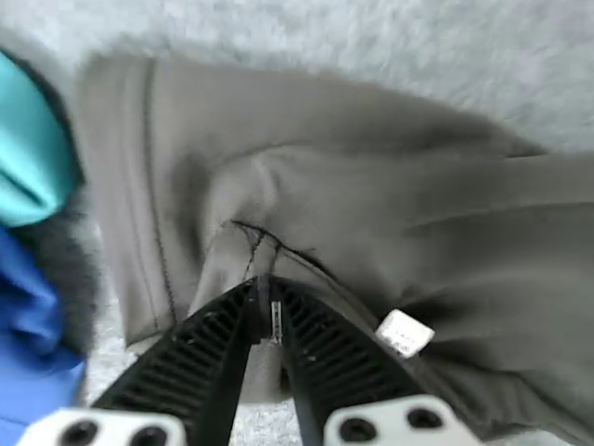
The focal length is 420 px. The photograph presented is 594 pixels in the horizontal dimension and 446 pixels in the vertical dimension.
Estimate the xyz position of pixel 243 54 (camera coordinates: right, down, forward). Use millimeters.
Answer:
(-12, -46, 120)

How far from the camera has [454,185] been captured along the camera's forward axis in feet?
0.43

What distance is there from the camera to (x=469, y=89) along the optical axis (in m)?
0.12

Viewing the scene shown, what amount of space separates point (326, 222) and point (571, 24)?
0.286ft

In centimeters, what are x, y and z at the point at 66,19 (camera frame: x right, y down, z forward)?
(-6.0, -5.4, 11.5)

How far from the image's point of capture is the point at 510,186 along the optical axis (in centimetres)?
12.9

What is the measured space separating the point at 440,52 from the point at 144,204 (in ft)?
0.33

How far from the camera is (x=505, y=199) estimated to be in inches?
5.12

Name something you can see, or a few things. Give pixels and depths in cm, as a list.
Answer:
- olive shirt (371, 232): 13.5 cm

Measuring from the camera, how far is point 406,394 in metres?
0.08

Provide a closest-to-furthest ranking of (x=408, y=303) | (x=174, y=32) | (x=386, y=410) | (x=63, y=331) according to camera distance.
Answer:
(x=386, y=410) → (x=174, y=32) → (x=408, y=303) → (x=63, y=331)

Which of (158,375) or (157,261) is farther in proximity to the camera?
(157,261)

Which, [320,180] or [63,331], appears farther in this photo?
[63,331]

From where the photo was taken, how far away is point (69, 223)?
149mm

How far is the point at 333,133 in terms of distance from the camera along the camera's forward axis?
0.419 feet

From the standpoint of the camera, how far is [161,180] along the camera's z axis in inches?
5.20

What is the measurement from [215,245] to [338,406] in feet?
0.23

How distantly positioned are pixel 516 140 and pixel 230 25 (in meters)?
0.09
